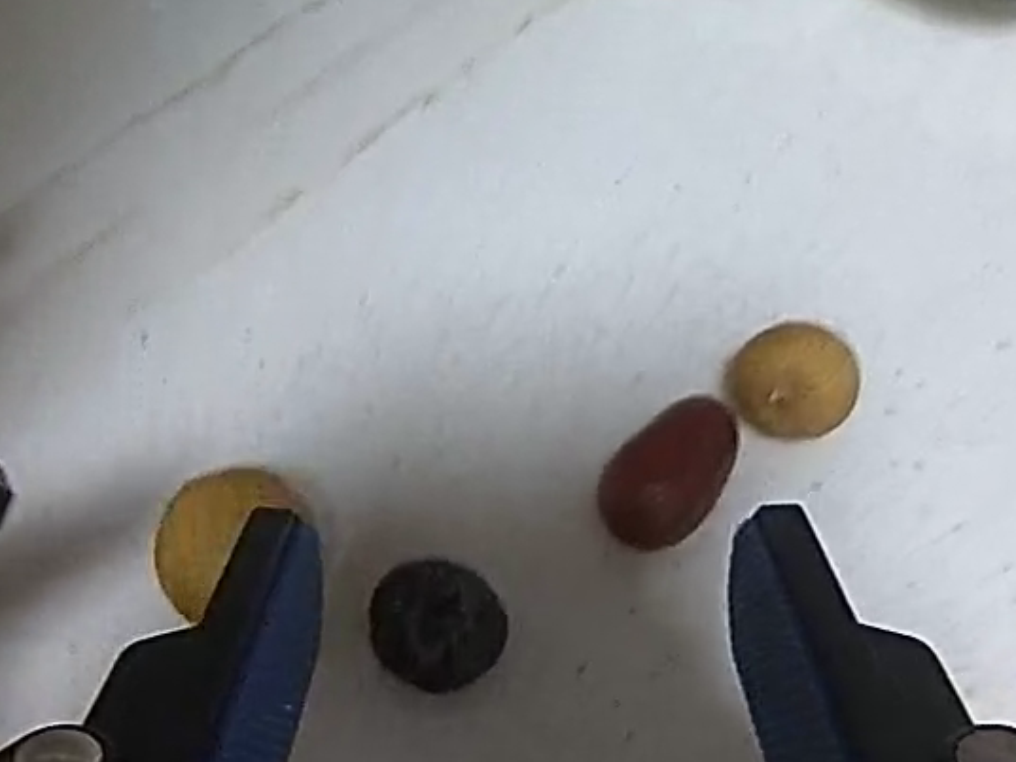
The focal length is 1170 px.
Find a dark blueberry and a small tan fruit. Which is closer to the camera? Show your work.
Dark blueberry: pixel (437, 624), depth ≈ 17.3 cm
Small tan fruit: pixel (797, 379), depth ≈ 20.1 cm
Compare the depths: 17.3 < 20.1
Closer to the camera: dark blueberry
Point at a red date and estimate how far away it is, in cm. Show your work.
Pixel: (670, 473)
Edge pixels: (611, 535), (733, 413)
Size in the image = √((733 − 611)² + (535 − 413)²) = 173 px
Actual size ≈ 3.0 cm
Depth = focal length × actual size ÷ size in the image = 1170 × 3.0 ÷ 173 = 20.3 cm
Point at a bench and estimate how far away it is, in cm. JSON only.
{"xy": [509, 208], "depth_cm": 25.3}
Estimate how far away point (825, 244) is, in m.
0.249
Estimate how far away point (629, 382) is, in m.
0.223
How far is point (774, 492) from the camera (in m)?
0.206
